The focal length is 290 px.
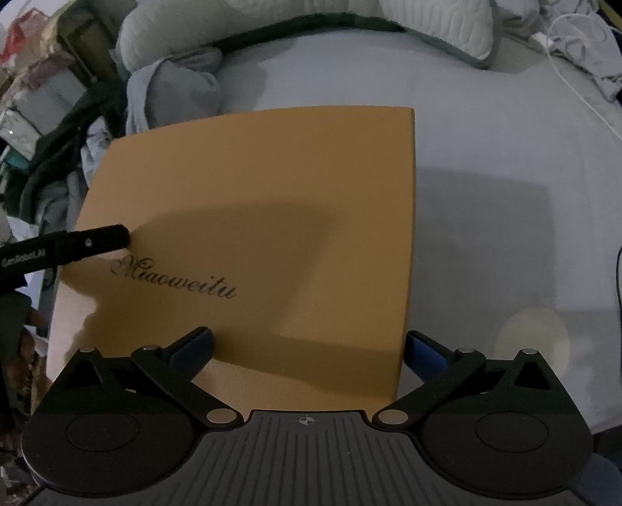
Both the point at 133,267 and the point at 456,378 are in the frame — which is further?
the point at 133,267

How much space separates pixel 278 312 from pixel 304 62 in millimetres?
525

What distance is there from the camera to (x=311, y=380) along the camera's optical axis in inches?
4.78

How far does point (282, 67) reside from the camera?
1.561 feet

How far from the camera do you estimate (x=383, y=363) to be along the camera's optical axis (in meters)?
0.116

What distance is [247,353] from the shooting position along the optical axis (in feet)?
0.430

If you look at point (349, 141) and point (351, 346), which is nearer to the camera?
point (351, 346)

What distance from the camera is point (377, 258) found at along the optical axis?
0.437 feet

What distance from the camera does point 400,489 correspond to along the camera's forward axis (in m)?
0.036

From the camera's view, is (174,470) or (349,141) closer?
(174,470)

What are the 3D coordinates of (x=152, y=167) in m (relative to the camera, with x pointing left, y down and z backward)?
(0.115, -0.069, -0.189)

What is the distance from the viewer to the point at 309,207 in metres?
0.149

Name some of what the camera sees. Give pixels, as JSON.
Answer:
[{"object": "white charger cable", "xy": [567, 82]}]

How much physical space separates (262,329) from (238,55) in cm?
65.7

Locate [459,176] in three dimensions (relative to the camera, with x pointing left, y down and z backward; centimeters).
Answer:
(-18.5, -10.2, -31.2)

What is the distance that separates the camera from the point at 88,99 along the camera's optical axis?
437mm

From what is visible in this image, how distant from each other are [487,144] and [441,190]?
115 millimetres

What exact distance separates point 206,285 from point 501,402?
13.9 cm
